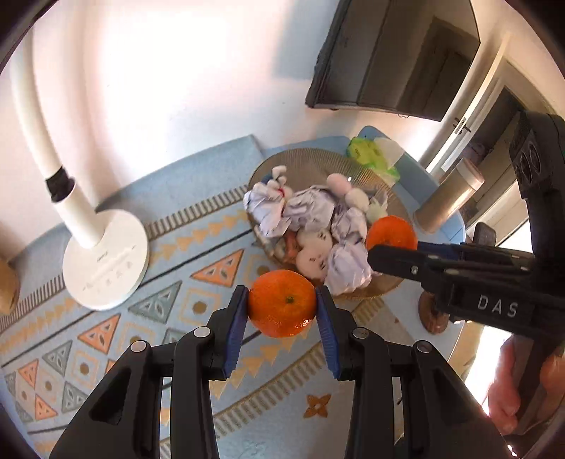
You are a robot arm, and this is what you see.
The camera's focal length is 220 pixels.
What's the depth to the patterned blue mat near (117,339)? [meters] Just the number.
0.193
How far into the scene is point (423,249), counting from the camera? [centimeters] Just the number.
13.8
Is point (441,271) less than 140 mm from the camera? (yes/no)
Yes.
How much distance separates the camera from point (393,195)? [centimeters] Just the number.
34.8
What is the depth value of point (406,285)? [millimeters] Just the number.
341
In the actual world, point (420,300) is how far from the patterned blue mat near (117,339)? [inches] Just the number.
19.1
